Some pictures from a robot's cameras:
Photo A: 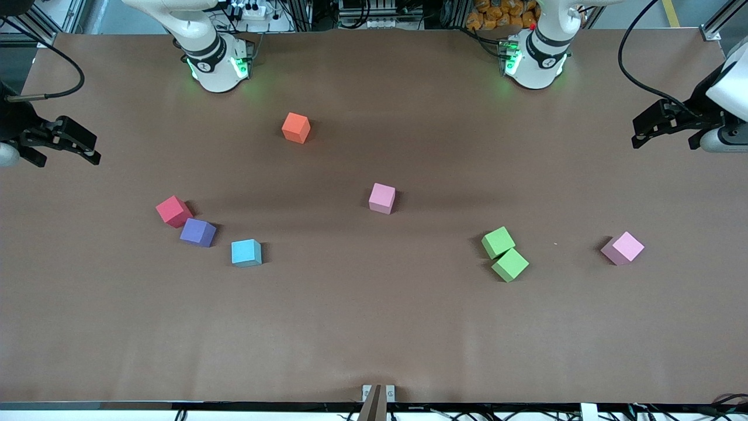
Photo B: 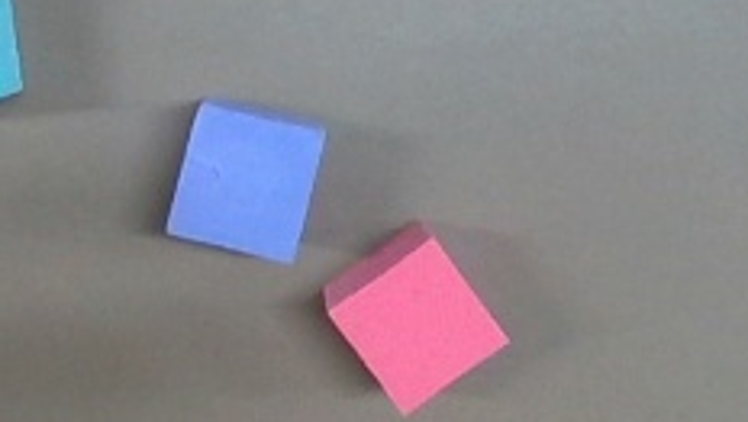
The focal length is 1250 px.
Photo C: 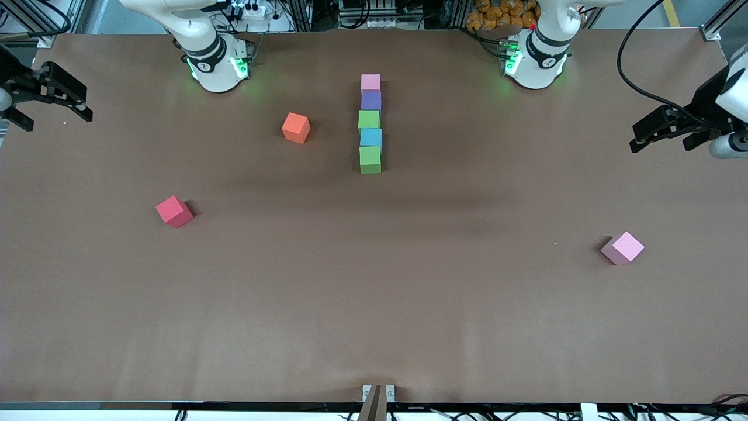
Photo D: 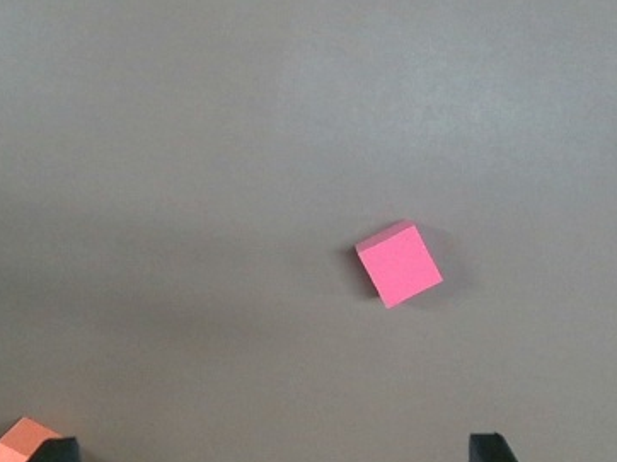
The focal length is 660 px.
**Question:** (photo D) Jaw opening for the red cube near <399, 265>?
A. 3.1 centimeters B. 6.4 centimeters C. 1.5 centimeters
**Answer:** B. 6.4 centimeters

